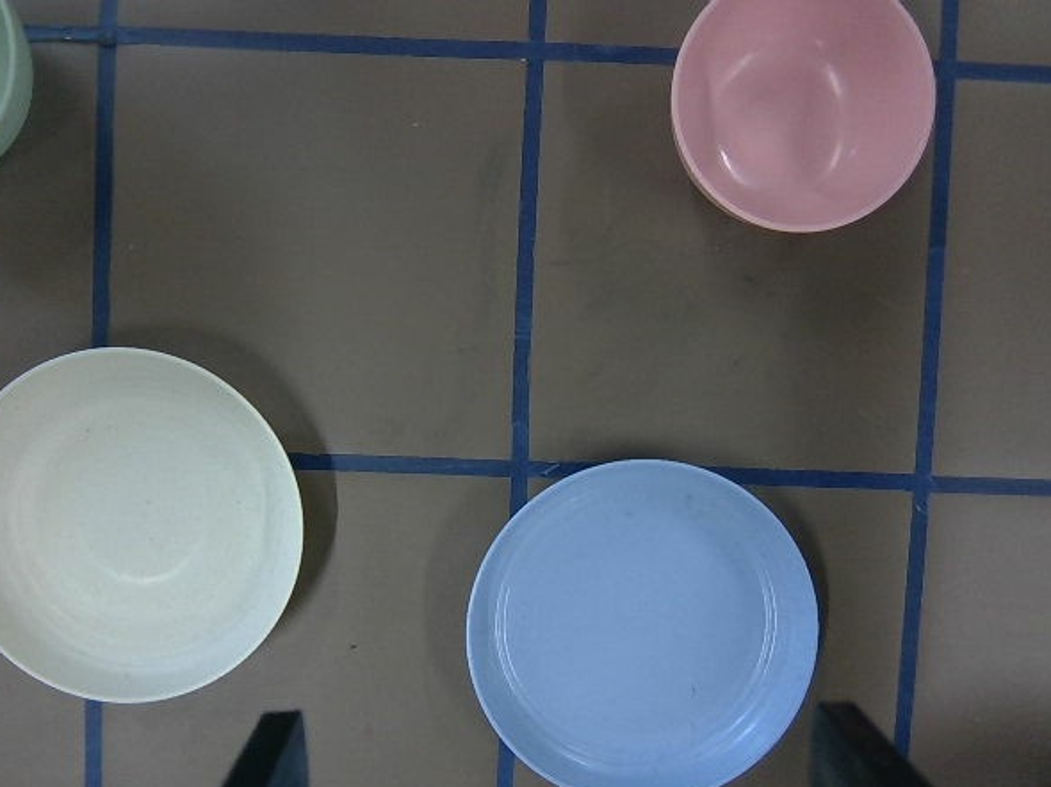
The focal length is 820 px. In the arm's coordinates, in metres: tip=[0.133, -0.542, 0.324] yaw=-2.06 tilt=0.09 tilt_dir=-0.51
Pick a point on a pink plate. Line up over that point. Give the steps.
Pink plate: pixel (802, 98)
Going straight down, the gripper lands at: (514, 528)
Error right in the picture ≈ 0.170 m
Error up in the picture ≈ 0.245 m
Picture right, in the arm's axes = (cos(yaw), sin(yaw)) = (cos(-2.06), sin(-2.06)) = (-0.470, -0.883)
Picture up, in the arm's axes = (-sin(yaw), cos(yaw)) = (0.883, -0.470)
Move = error right × picture right + error up × picture up = 0.170 × (-0.470, -0.883) + 0.245 × (0.883, -0.470) = (0.136, -0.265) m
Target = tip + move = (0.133, -0.542) + (0.136, -0.265) = (0.269, -0.807) m
Length of the move = √(0.136² + (-0.265)²) = 0.298 m
Lined up already (within 0.02 m)? 0.298 ≥ 0.02, so no
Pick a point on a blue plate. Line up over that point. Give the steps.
Blue plate: pixel (643, 604)
Going straight down, the gripper lands at: (514, 528)
Error right in the picture ≈ 0.077 m
Error up in the picture ≈ -0.049 m
Picture right, in the arm's axes = (cos(yaw), sin(yaw)) = (cos(-2.06), sin(-2.06)) = (-0.470, -0.883)
Picture up, in the arm's axes = (-sin(yaw), cos(yaw)) = (0.883, -0.470)
Move = error right × picture right + error up × picture up = 0.077 × (-0.470, -0.883) + (-0.049) × (0.883, -0.470) = (-0.079, -0.045) m
Target = tip + move = (0.133, -0.542) + (-0.079, -0.045) = (0.054, -0.587) m
Length of the move = √((-0.079)² + (-0.045)²) = 0.091 m
Lined up already (within 0.02 m)? 0.091 ≥ 0.02, so no
